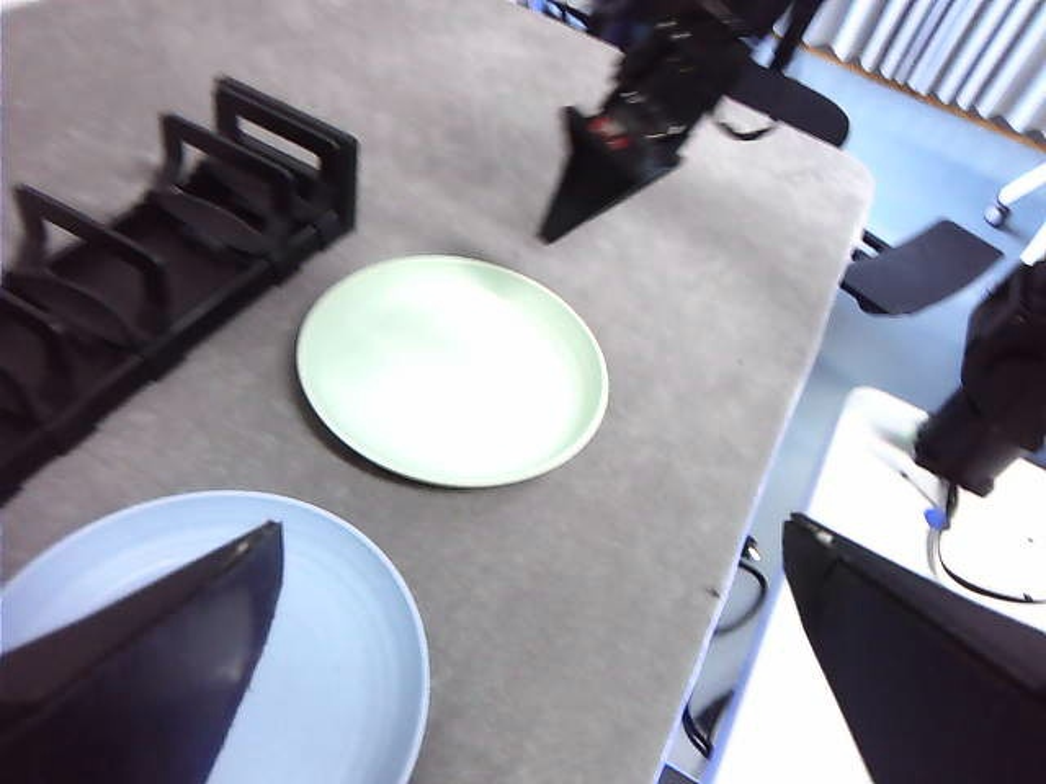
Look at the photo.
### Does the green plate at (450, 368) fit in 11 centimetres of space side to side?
no

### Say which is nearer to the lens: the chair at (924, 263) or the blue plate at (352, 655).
The closer one is the blue plate.

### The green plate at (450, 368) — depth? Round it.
Looks like 51 centimetres.

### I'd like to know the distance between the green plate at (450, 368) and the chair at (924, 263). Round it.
~111 centimetres

